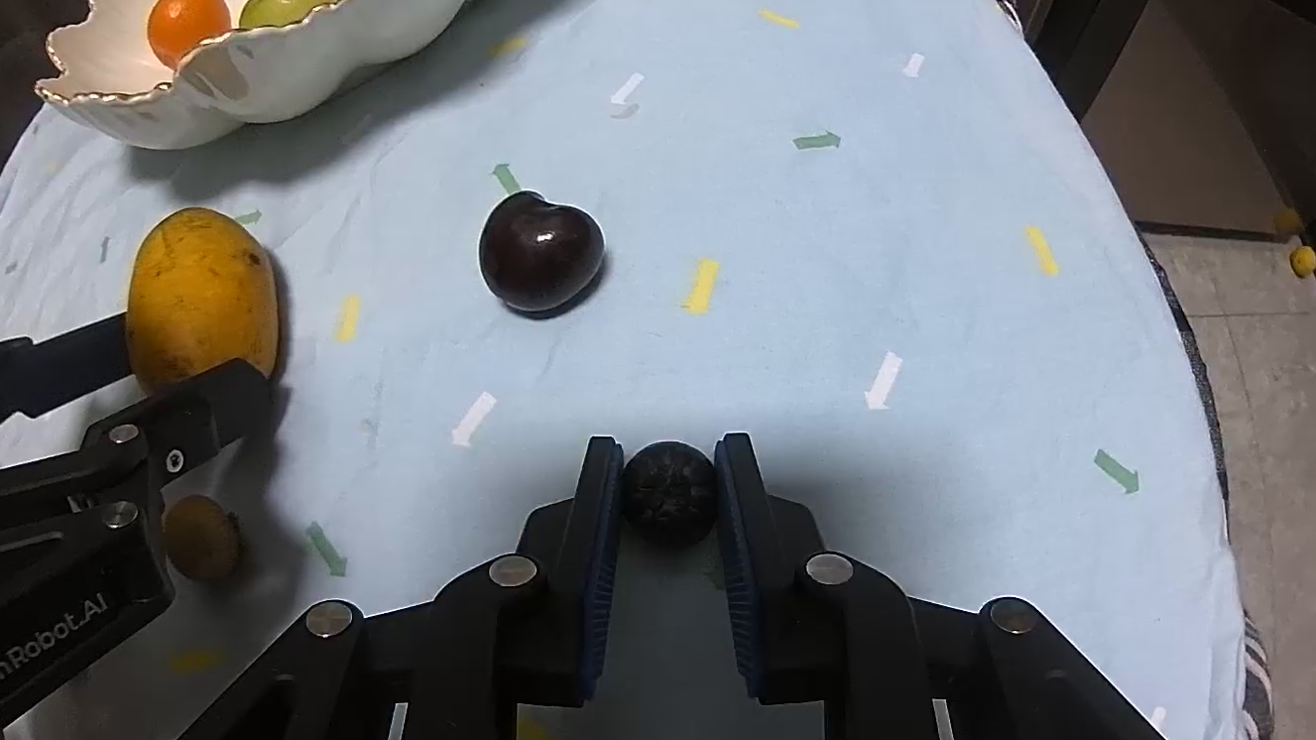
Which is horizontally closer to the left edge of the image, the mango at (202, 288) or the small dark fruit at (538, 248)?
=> The mango
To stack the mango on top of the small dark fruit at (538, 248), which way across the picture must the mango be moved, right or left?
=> Right
